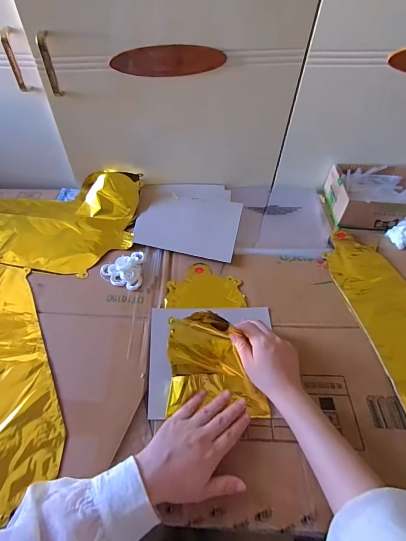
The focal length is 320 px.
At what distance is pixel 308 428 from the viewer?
0.423 metres

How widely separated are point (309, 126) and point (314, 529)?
25.65 inches

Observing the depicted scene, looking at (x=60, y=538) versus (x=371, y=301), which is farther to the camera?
(x=371, y=301)

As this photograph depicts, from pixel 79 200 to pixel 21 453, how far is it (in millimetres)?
480

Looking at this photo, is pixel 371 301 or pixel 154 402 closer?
pixel 154 402

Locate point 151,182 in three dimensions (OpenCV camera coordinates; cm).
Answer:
(-12.0, -20.4, 70.7)

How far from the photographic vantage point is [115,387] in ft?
1.530

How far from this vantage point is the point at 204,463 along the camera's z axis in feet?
1.310

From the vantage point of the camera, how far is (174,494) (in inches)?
14.68

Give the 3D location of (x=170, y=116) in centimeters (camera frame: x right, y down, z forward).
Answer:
(-7.2, -33.3, 65.1)

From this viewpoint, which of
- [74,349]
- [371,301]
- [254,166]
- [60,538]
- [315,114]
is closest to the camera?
[60,538]

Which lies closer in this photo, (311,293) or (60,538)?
(60,538)

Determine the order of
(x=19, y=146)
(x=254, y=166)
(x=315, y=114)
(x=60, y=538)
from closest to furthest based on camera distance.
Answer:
1. (x=60, y=538)
2. (x=315, y=114)
3. (x=254, y=166)
4. (x=19, y=146)

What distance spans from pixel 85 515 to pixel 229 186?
62.4 centimetres

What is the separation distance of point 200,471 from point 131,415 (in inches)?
4.54

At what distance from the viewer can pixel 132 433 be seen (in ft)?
1.439

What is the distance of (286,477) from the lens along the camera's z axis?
17.02 inches

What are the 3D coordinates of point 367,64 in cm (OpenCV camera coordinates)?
(28.0, -35.8, 54.5)

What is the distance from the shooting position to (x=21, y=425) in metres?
0.430

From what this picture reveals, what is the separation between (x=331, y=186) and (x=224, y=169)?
22.9cm

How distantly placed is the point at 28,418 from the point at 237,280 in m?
0.384

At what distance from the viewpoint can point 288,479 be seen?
431 millimetres

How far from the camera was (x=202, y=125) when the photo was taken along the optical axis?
0.667m
